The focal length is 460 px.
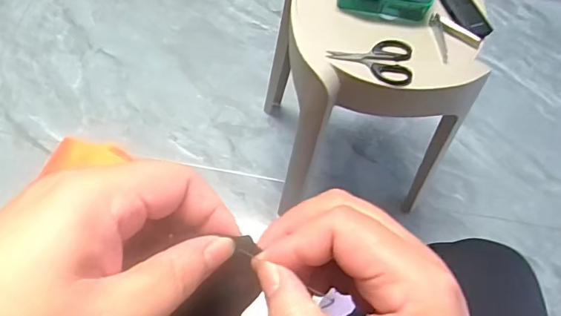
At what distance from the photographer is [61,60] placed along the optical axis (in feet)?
3.708

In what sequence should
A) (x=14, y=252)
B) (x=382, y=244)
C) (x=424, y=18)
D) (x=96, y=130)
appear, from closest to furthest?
(x=14, y=252), (x=382, y=244), (x=424, y=18), (x=96, y=130)

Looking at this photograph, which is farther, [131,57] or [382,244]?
[131,57]

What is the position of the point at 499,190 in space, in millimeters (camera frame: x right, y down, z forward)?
(483, 71, 1020)

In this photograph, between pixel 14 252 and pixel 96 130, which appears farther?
pixel 96 130

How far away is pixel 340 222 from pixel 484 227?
95.2cm

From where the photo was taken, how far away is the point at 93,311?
0.506ft

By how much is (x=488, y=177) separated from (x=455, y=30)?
499 millimetres

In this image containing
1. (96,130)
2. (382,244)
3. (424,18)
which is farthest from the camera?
(96,130)

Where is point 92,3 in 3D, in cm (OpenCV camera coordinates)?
(-49.6, -40.8, 122.2)

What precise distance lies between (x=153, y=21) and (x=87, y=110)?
0.304 metres

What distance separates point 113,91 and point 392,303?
1.048 m

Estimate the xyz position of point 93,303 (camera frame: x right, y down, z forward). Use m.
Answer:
(-0.062, 0.049, 0.155)

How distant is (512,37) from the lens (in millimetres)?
1307

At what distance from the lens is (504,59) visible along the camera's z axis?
1.298 m

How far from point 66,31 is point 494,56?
1126mm

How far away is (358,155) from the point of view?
1.165 meters

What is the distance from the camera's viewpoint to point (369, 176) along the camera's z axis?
113.9 cm

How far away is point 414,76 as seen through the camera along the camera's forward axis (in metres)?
0.605

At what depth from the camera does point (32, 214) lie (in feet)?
0.512

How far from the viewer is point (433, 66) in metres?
0.615

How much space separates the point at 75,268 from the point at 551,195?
45.80 inches
